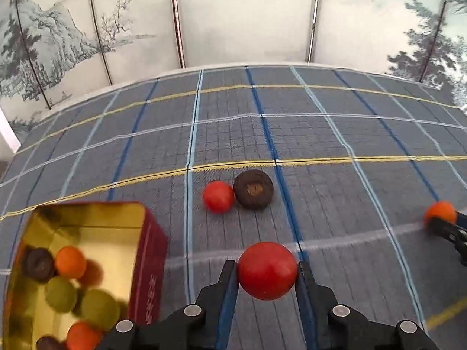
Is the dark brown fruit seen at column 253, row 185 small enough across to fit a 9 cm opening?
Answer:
Yes.
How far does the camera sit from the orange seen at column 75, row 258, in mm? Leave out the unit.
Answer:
160
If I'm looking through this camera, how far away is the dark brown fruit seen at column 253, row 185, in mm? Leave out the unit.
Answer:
218
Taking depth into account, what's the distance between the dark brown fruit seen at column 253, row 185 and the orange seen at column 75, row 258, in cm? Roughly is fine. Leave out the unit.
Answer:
19
